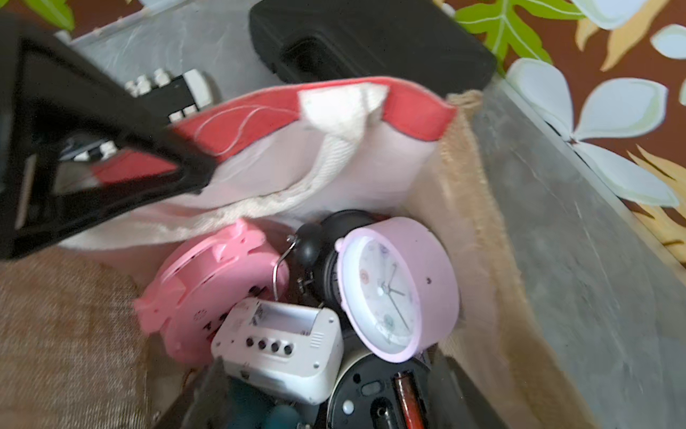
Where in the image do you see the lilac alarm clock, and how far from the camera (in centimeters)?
(397, 287), 24.7 centimeters

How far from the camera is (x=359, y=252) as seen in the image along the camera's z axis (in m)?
0.262

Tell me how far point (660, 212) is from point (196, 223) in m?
0.501

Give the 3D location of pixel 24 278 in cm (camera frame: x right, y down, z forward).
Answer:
(-16.8, 3.1, 18.1)

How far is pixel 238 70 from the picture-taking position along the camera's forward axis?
42.6 centimetres

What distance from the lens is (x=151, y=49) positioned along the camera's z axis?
0.418 metres

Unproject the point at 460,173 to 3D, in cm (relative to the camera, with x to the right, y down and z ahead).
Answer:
(5.1, -1.7, 15.9)

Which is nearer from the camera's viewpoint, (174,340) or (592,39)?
(174,340)

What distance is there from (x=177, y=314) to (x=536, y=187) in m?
0.397

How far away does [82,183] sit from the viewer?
139 mm

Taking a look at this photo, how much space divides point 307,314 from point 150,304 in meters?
0.108

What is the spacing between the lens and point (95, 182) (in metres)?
0.142

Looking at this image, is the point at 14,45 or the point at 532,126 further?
the point at 532,126

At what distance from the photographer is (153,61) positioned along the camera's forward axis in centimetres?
41.4

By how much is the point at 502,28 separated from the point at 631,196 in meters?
0.246

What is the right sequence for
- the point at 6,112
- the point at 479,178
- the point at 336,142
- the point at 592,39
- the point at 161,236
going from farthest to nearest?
the point at 592,39
the point at 161,236
the point at 336,142
the point at 479,178
the point at 6,112

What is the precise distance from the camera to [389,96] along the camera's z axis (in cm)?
15.7

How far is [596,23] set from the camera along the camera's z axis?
0.377 m
